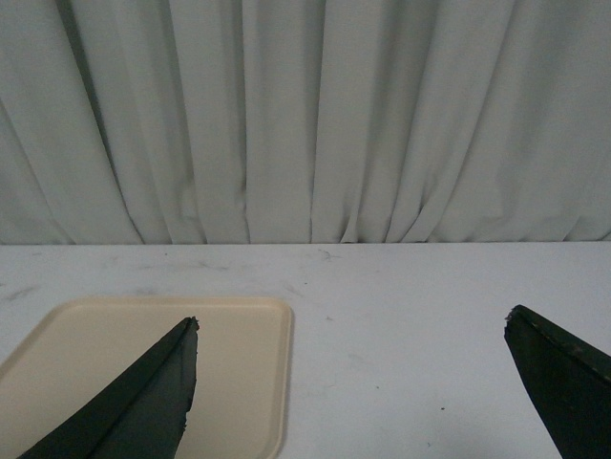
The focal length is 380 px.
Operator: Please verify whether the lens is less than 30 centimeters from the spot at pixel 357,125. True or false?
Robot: false
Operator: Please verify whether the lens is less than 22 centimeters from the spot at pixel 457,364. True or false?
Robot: false
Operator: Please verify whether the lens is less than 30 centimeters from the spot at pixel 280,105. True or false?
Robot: false
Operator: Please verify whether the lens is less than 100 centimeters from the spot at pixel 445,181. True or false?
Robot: true
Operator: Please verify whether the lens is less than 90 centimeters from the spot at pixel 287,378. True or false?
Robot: true
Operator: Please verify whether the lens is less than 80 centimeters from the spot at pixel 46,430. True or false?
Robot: true
